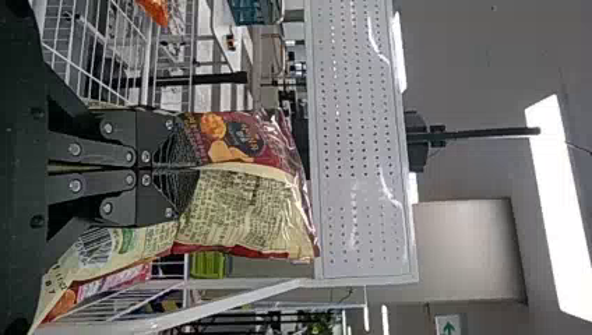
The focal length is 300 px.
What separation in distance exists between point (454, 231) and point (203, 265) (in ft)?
5.692

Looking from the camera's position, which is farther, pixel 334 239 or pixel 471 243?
pixel 471 243

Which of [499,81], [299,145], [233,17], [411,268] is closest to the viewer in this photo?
[411,268]

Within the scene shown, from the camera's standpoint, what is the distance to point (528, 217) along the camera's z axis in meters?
2.028

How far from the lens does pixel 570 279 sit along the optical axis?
1641mm

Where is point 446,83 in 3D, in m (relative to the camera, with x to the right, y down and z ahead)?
(1.505, -0.861, 3.119)

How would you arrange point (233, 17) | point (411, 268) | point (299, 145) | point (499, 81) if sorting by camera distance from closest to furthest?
point (411, 268), point (299, 145), point (233, 17), point (499, 81)

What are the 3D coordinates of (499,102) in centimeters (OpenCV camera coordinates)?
(153.9, -49.4, 233.1)

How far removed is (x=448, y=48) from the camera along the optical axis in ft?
10.129

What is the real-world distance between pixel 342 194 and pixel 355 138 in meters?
0.114

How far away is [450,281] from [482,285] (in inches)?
8.62

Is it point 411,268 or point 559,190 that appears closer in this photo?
point 411,268

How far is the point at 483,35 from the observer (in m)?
2.520

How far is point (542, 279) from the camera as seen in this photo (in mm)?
1914

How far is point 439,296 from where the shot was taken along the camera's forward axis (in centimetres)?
207.8

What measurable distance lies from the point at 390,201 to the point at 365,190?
0.051 meters

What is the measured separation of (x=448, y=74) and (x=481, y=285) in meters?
2.034

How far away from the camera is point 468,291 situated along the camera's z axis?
6.814 ft

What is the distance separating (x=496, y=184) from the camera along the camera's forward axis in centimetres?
236.1

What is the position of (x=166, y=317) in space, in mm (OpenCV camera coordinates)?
(-144, 163, 324)

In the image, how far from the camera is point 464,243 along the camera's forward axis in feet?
7.008

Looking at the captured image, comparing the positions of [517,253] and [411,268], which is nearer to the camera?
[411,268]

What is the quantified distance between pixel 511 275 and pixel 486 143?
104.2cm
